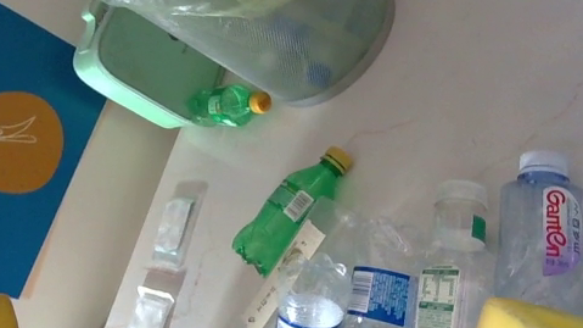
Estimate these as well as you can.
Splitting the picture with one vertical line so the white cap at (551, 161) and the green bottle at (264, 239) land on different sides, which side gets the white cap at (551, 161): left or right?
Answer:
right
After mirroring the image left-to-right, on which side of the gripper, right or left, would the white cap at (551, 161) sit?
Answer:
left
